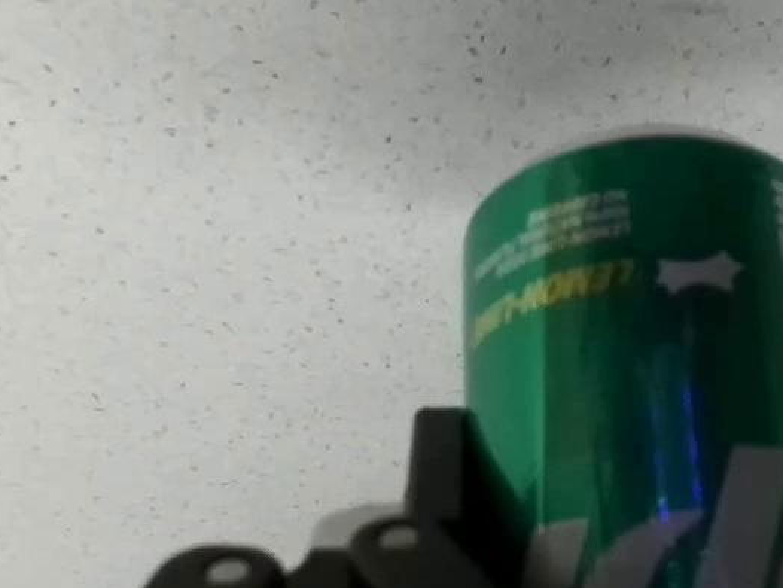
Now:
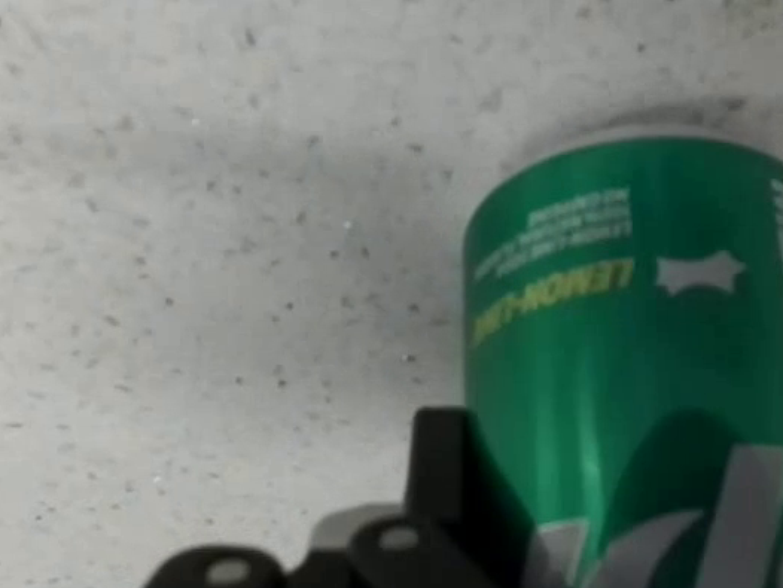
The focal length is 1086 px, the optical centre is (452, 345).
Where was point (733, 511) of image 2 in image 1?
moved
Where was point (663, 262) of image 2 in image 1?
moved
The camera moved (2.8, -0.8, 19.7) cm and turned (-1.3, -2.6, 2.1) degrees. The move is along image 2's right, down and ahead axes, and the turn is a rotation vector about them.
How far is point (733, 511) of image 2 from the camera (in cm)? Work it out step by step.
In image 1: it moved, so can't triangulate
Depth by eye ≈ 13.0 cm
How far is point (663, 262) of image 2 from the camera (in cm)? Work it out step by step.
In image 1: it moved, so can't triangulate
Depth by eye ≈ 14.3 cm
